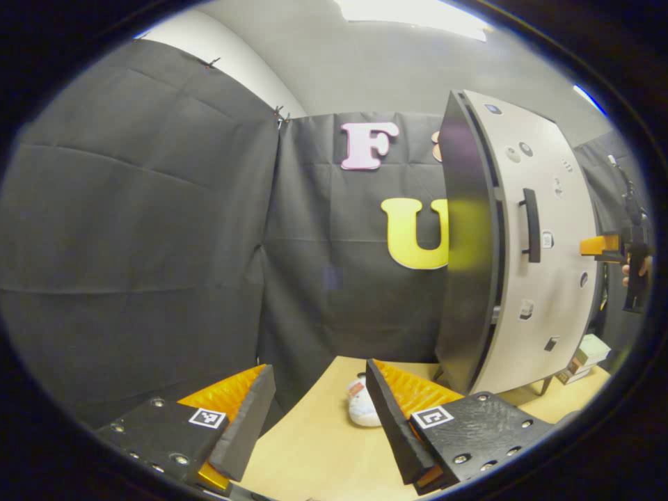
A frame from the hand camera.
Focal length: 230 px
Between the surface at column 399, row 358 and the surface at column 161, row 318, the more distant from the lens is the surface at column 399, row 358.
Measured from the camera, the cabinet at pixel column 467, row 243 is 0.51 metres away.
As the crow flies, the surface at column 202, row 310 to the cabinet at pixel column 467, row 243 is 0.87 metres.
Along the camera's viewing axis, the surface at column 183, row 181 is 0.60 metres out.
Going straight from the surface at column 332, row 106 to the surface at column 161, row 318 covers 3.11 metres.
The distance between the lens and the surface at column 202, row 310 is 0.66 metres.
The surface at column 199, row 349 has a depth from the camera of 0.62 metres.
